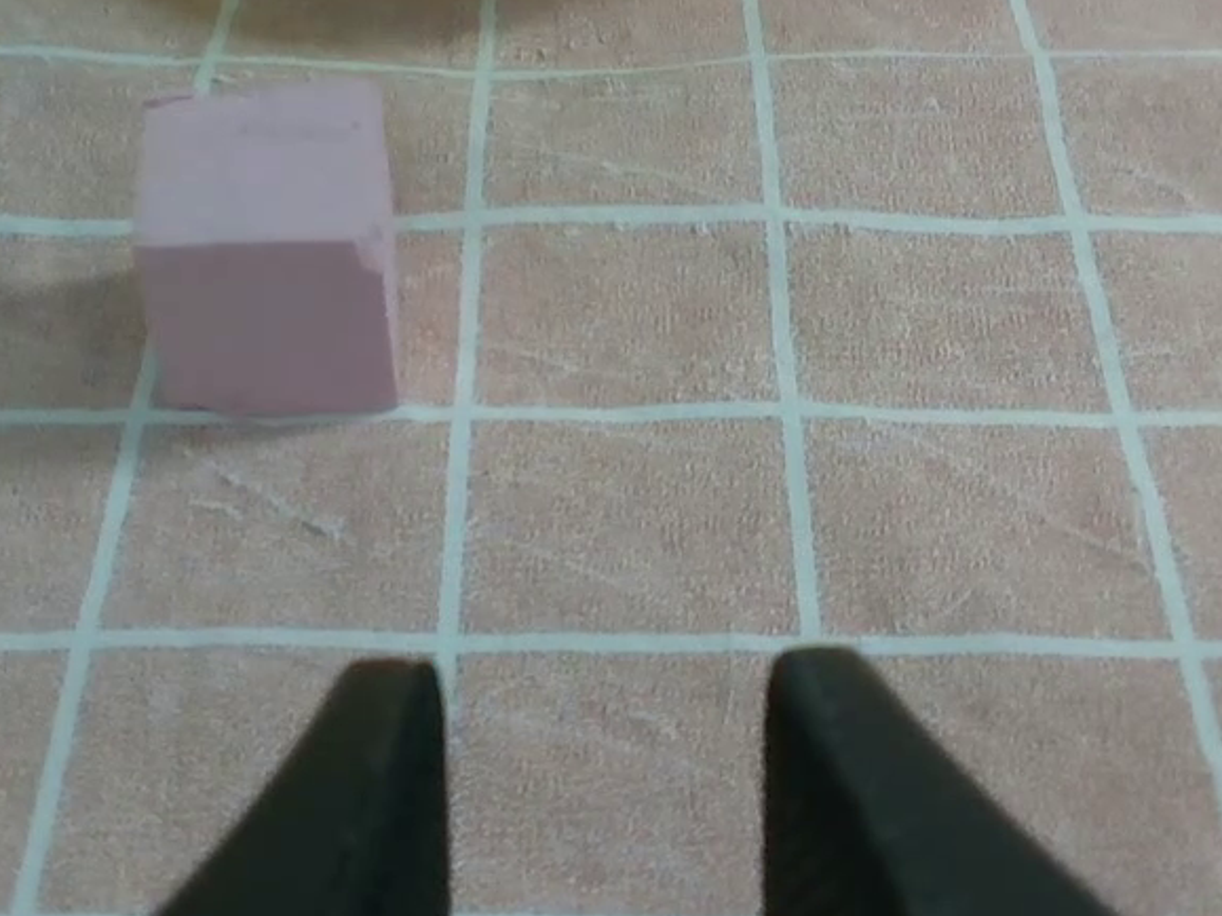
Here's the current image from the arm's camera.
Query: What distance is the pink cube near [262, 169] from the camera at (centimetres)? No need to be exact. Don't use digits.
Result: twenty-seven centimetres
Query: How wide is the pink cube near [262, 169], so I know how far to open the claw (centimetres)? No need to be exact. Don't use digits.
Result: three centimetres
